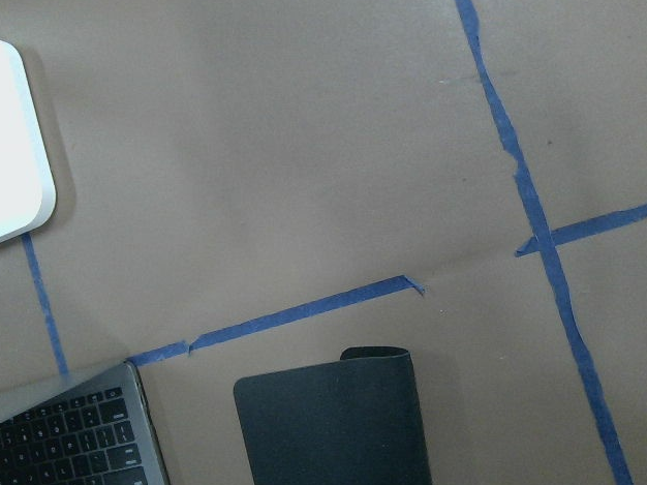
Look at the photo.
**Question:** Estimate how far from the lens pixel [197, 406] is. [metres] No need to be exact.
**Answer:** 0.37 metres

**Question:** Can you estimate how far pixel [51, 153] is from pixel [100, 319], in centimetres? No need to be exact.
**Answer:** 15 centimetres

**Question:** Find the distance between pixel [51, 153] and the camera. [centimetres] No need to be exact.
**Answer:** 40 centimetres

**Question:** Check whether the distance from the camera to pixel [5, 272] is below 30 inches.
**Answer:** yes

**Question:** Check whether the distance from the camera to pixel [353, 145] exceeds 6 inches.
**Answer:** yes

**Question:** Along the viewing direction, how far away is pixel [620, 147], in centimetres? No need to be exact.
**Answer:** 28 centimetres

